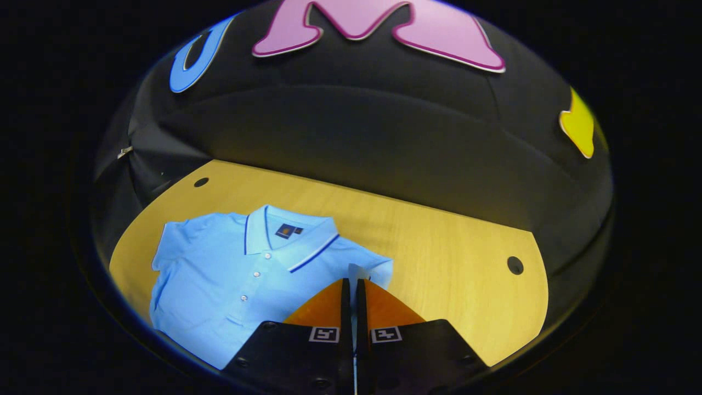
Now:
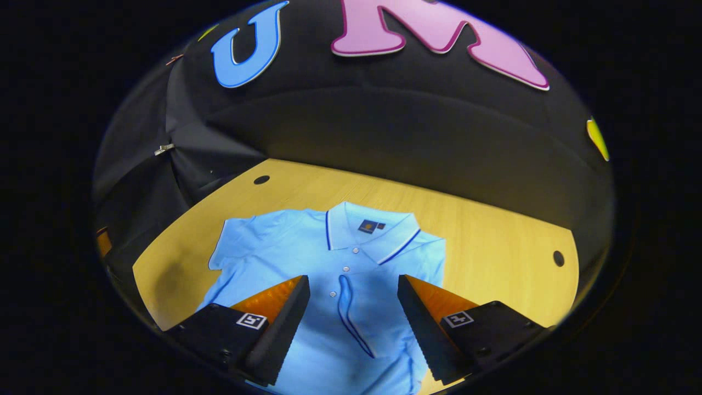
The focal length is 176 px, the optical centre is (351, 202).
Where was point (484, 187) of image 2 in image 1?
[420, 187]
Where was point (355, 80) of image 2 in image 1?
[276, 79]
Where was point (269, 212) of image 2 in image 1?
[201, 215]
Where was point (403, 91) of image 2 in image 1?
[321, 86]
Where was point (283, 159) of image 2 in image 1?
[225, 160]
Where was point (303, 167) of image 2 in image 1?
[239, 168]
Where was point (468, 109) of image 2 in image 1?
[393, 100]
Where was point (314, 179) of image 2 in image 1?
[246, 181]
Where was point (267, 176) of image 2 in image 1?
[207, 179]
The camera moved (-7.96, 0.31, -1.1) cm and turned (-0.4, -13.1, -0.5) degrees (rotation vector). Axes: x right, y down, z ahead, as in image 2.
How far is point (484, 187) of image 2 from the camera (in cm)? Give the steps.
In image 1: (420, 187)
Lens distortion: too large to triangulate
Estimated depth ≈ 30.5 cm
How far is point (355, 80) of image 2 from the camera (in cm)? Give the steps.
In image 1: (276, 79)
Lens distortion: too large to triangulate
Estimated depth ≈ 23.6 cm
